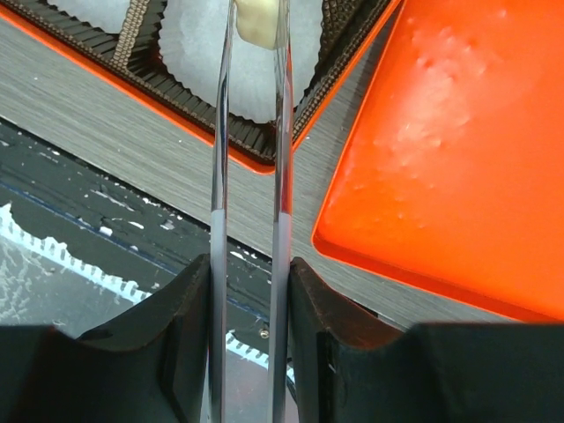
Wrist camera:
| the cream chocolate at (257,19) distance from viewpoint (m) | 0.16 |
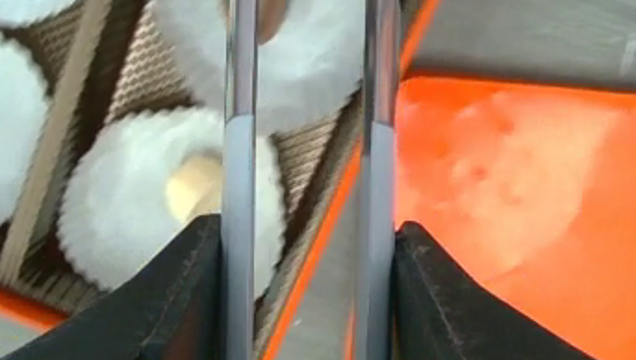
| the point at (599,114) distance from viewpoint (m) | 0.32 |
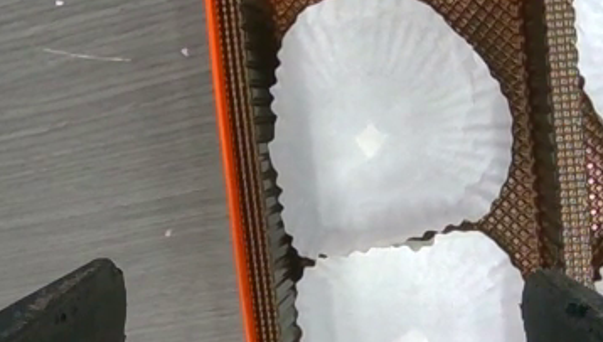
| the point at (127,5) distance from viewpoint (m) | 0.29 |
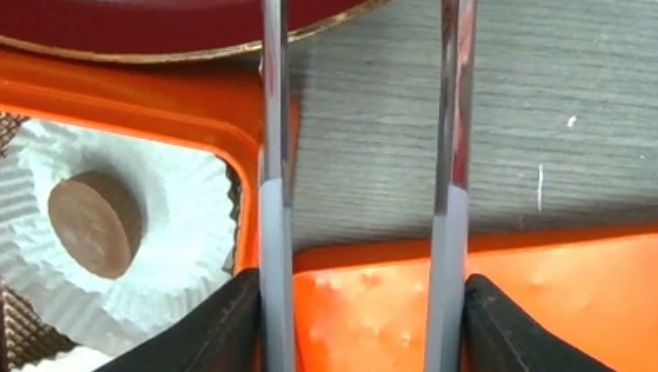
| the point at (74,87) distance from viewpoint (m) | 0.20 |
